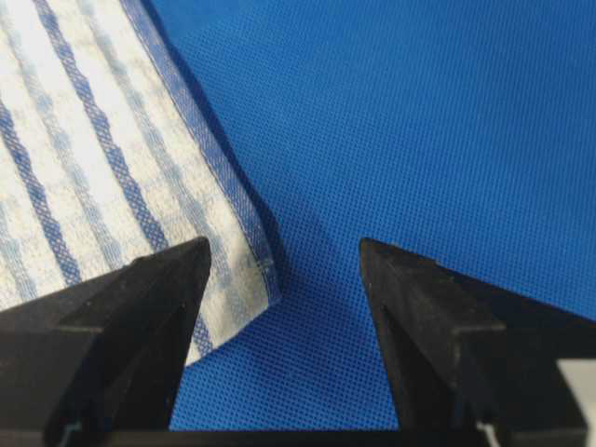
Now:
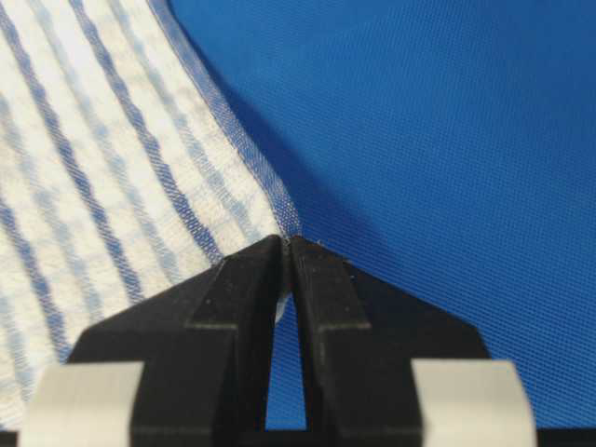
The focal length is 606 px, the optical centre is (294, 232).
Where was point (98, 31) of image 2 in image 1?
out of view
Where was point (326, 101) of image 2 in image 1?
[287, 56]
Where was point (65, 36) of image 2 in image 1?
out of view
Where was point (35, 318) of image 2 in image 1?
out of view
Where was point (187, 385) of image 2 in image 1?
on the gripper
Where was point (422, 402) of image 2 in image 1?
on the gripper
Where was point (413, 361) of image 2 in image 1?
on the gripper
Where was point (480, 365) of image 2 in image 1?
on the gripper
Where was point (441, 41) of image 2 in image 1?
out of view
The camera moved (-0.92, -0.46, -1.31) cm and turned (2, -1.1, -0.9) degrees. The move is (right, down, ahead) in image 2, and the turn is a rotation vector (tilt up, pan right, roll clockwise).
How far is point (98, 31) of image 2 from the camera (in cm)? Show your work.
In image 1: out of view, so can't triangulate
Depth by eye ≈ 21.2 cm
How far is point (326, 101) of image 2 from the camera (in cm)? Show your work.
In image 1: (287, 56)
Lens distortion: small
Corrected for the turn = (287, 56) rotated by (-2, 1.1, 0.9) degrees = (301, 79)
Disparity in x = 301 − 326 = -25 px
Pixels from centre = 301 − 294 = 7 px
Depth = (focal length × move right − pixels from centre × move ahead) ÷ disparity = (606 × (-0.92) − 7 × (-1.31)) ÷ (-25) = (-557.52 − (-9.17)) ÷ (-25) = -548.35 ÷ (-25) = 21.9 cm
